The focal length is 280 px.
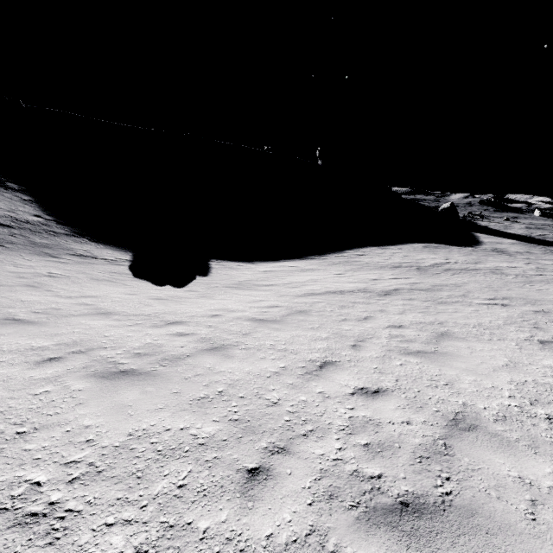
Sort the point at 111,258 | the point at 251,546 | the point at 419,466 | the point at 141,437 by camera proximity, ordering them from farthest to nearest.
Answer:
the point at 111,258 → the point at 141,437 → the point at 419,466 → the point at 251,546

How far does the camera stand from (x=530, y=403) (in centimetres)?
410

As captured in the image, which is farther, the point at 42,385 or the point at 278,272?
the point at 278,272

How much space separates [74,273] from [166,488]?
1272cm

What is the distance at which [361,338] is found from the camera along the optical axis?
6883 millimetres

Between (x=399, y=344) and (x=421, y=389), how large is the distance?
7.14 feet

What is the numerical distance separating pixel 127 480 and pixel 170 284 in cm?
1118

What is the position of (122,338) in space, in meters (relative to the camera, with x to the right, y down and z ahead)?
(-3.24, 1.30, 5.81)

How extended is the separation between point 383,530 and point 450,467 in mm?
1160

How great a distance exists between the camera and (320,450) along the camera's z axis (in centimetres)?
304

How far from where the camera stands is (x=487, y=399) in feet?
13.7

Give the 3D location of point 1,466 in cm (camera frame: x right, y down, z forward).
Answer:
(-254, 175, 256)

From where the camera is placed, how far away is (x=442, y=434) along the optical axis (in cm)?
337

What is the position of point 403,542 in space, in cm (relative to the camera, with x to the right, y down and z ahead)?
(98, 205, 213)

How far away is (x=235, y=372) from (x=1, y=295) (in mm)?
8206

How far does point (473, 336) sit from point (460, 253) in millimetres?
24462

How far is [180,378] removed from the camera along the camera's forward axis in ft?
14.3

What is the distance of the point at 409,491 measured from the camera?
2570mm

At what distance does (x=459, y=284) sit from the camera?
563 inches

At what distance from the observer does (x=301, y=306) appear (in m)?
10.1

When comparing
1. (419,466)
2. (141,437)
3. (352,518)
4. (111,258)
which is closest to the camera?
(352,518)

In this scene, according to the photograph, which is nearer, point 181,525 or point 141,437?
point 181,525
